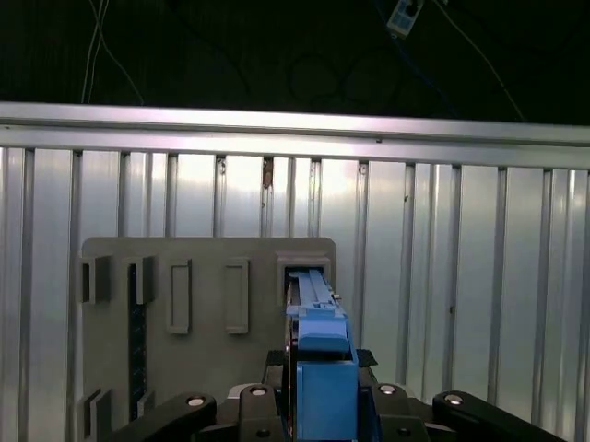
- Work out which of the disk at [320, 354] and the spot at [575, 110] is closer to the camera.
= disk at [320, 354]
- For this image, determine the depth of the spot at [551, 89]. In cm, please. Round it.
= 116
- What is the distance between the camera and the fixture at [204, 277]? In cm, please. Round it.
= 29
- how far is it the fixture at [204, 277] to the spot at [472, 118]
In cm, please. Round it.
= 114
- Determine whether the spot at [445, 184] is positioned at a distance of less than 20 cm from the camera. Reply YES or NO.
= NO
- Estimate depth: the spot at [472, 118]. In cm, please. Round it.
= 116
